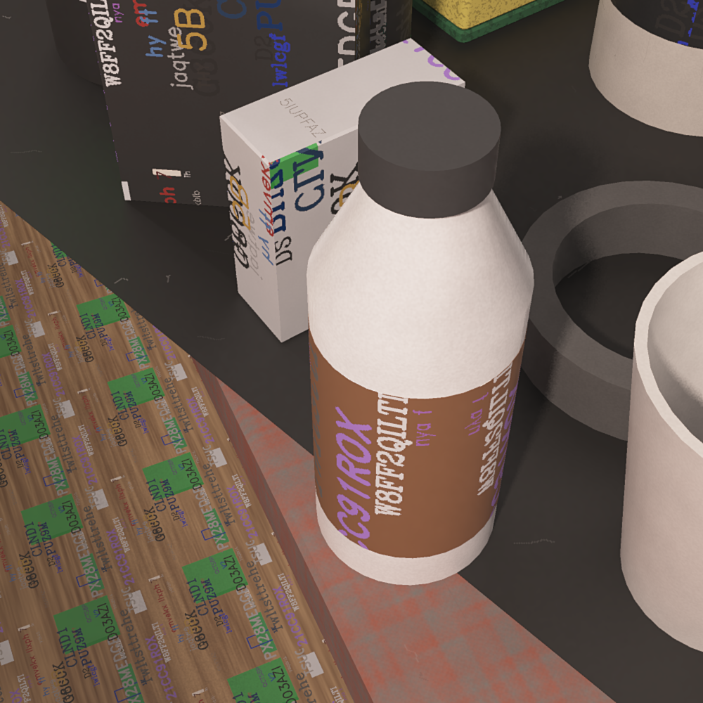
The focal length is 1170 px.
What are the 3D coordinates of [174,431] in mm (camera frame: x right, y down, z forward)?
(-225, 102, 1487)

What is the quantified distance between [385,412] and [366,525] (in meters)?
0.05

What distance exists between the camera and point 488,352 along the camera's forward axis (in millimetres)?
266

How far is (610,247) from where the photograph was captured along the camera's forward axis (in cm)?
42.2

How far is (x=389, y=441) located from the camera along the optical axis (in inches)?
11.26

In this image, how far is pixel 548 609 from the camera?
332 mm

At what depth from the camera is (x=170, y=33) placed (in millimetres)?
386

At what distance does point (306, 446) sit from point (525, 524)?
0.07m

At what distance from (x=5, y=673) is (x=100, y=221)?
96.8cm

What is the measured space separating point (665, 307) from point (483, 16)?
0.833 ft

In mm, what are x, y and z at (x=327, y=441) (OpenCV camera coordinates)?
(-6, 23, 304)

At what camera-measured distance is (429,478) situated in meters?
0.30

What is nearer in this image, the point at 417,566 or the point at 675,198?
the point at 417,566

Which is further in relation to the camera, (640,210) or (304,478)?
(640,210)

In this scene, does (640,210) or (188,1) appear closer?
(188,1)

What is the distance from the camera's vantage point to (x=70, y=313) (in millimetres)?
1622

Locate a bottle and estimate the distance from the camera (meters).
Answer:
(416,339), 0.259 meters

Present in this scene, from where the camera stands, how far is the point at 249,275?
1.293 ft
